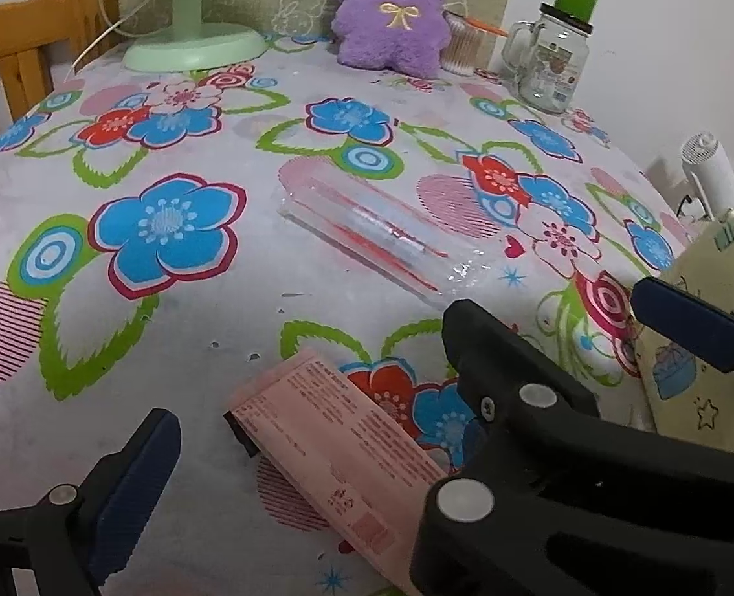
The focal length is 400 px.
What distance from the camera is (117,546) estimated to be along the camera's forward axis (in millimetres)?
59

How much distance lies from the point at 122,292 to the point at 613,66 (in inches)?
29.96

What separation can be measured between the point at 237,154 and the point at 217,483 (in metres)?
0.199

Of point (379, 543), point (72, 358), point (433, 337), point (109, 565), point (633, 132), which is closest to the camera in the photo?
point (109, 565)

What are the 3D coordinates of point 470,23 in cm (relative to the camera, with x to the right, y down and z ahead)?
(13.9, -33.6, 39.6)

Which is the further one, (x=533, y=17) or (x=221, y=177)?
(x=533, y=17)

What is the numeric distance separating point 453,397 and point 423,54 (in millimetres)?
387

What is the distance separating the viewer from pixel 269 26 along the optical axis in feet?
1.489

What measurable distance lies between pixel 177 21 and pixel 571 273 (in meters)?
0.456

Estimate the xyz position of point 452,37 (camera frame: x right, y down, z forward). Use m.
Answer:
(0.119, -0.332, 0.425)

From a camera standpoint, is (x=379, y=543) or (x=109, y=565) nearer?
(x=109, y=565)

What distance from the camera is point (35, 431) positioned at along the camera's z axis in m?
0.103

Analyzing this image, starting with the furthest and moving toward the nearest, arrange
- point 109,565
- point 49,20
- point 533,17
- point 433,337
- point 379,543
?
point 533,17, point 49,20, point 433,337, point 379,543, point 109,565

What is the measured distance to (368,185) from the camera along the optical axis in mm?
233

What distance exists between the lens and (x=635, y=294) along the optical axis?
5.32 inches

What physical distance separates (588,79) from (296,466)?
72.1 cm

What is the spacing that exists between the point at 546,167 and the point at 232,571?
1.179 ft

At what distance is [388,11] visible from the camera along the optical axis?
1.156 ft

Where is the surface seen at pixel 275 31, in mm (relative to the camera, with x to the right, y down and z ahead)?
(-118, -379, 461)

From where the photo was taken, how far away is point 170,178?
208 mm

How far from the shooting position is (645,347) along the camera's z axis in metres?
0.176

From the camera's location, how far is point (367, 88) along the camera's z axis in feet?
1.150

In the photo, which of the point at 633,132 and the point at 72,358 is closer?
the point at 72,358
